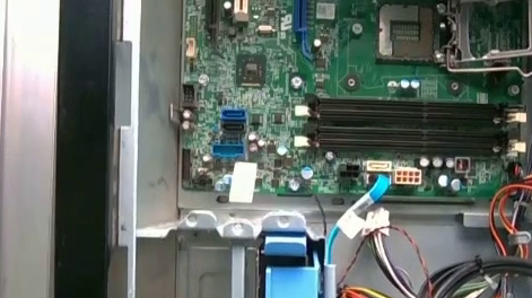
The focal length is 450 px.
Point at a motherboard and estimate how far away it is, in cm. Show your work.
Position in the image: (354, 53)
Edge pixels: (184, 62), (525, 62)
Apparent size = 525 - 184 = 341 px
Real size ≈ 23.6 cm
Depth = focal length × real size / apparent size = 450 × 23.6 / 341 = 31.1 cm
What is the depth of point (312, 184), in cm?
31.6
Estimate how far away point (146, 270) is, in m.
0.25
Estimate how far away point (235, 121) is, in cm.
31.0
